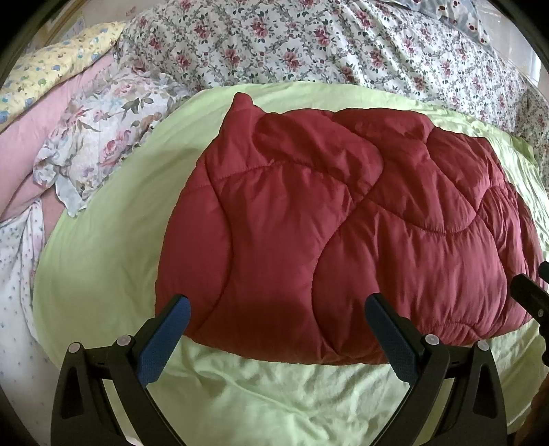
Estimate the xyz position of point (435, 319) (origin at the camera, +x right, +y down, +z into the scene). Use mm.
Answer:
(136, 76, 132)

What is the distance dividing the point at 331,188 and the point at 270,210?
0.067m

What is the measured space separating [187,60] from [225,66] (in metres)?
0.135

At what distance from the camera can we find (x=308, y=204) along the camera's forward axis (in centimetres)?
20.6

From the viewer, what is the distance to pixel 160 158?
443 millimetres

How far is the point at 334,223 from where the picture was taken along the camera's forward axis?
0.190 metres

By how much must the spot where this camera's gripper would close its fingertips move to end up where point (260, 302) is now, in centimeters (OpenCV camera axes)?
(-1.2, 2.3, 3.4)

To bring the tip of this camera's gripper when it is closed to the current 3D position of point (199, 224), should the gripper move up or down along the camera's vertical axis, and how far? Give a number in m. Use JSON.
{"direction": "up", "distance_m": 0.040}

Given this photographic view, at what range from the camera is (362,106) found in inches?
19.49

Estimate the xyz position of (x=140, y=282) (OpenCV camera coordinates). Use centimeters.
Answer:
(-21.5, 8.4, 28.1)

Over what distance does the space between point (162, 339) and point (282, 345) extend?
112mm

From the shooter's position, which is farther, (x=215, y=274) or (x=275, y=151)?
(x=275, y=151)

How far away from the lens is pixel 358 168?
21.9 cm

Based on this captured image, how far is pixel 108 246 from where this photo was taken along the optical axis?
0.325 m

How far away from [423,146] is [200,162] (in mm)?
300

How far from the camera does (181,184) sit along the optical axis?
39.4 cm

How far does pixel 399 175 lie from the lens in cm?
20.0

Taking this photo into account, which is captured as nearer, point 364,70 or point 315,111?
point 315,111

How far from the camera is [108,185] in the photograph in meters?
0.421

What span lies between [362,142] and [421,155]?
8.0 centimetres

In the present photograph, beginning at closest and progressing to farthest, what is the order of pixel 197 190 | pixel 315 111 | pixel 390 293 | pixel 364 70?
pixel 390 293, pixel 197 190, pixel 315 111, pixel 364 70

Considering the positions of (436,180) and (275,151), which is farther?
(275,151)

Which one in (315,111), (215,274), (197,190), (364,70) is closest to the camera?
(215,274)

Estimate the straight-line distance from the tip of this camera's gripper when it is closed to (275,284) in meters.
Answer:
0.038

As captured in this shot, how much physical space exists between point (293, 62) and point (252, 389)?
764 mm

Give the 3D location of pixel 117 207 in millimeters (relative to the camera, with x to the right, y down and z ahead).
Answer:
(-356, -52, 379)

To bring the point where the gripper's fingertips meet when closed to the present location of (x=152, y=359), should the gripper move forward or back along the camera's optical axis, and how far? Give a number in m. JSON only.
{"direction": "back", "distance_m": 0.067}
